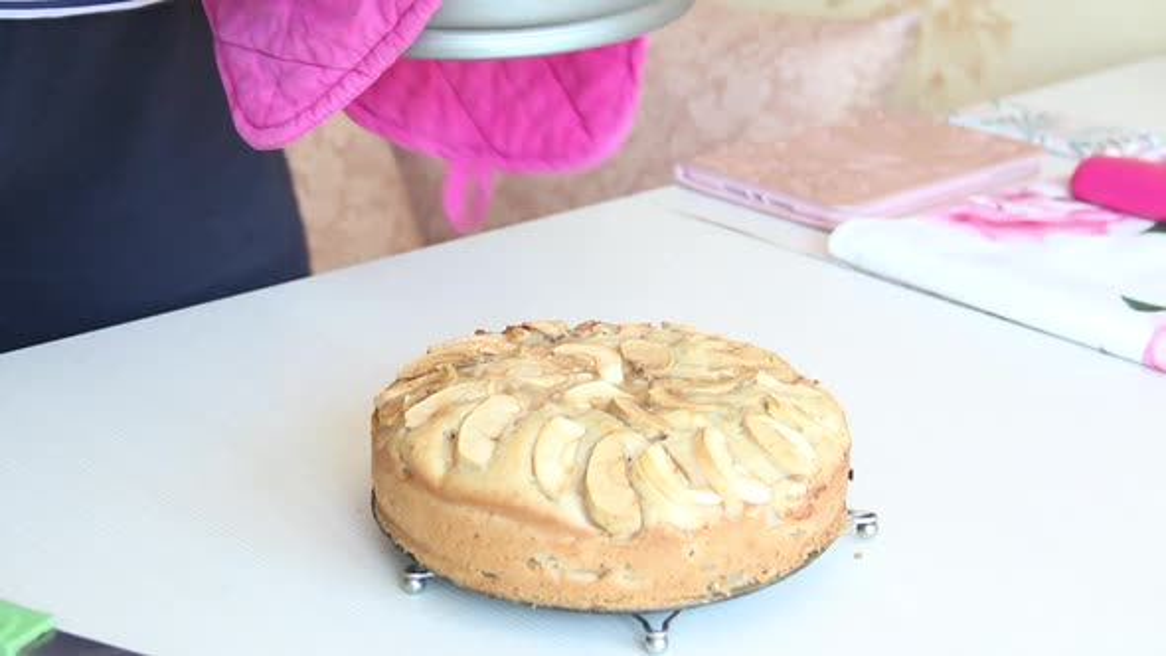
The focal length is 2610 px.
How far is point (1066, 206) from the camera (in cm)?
175.7
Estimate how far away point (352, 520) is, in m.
1.320
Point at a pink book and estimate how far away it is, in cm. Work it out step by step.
Position in the image: (862, 166)
Endpoints: (676, 178), (1040, 159)
Size in pixels = √((1040 - 676)² + (178 - 159)²) = 364 px
Physical size ≈ 25.7 cm
Distance from the camera = focal length · physical size / size in pixels = 2610 · 25.7 / 364 = 184.3 cm
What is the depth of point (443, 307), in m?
1.616
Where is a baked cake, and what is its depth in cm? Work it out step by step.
Position in the image: (609, 465)
Endpoints: (376, 457), (846, 473)
Size in pixels = √((846 - 376)² + (473 - 457)²) = 470 px
Physical size ≈ 22.2 cm
Distance from the camera = focal length · physical size / size in pixels = 2610 · 22.2 / 470 = 123.3 cm
